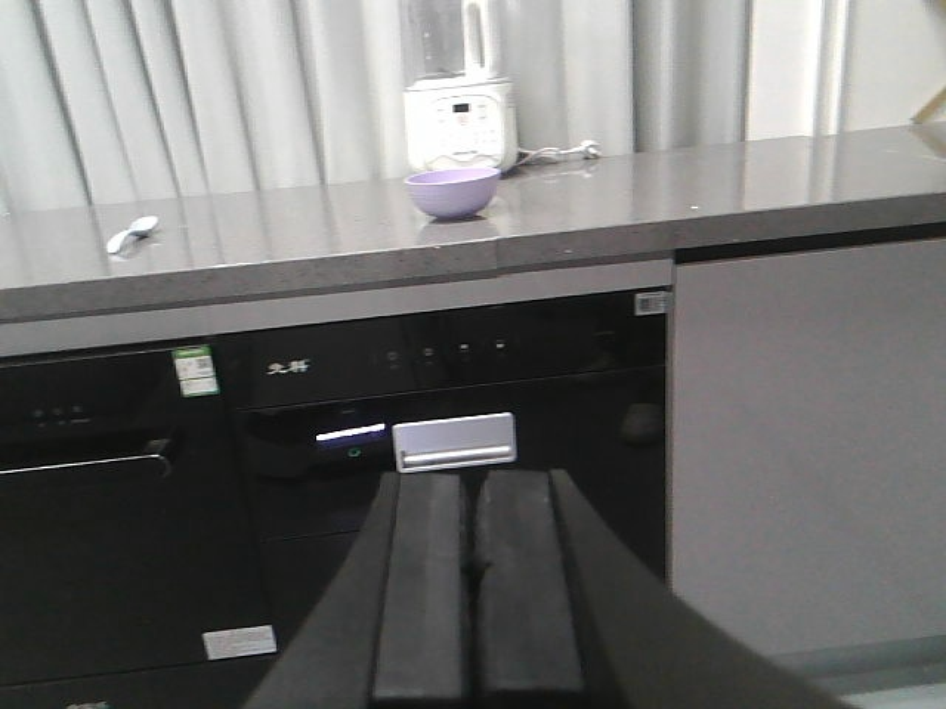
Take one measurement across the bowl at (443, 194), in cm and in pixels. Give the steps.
True size ≈ 11.7 cm
Endpoints: (411, 197), (495, 190)
Apparent size = √((495 − 411)² + (197 − 190)²) = 84 px
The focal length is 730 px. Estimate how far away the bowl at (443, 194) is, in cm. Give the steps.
Distance from the camera = focal length × true size / apparent size = 730 × 11.7 / 84 = 101.7 cm
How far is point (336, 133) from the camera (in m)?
1.475
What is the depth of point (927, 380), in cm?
101.2
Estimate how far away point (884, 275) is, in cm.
95.8
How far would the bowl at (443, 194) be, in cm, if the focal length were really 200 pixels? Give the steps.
Distance from the camera = focal length × true size / apparent size = 200 × 11.7 / 84 = 27.9 cm
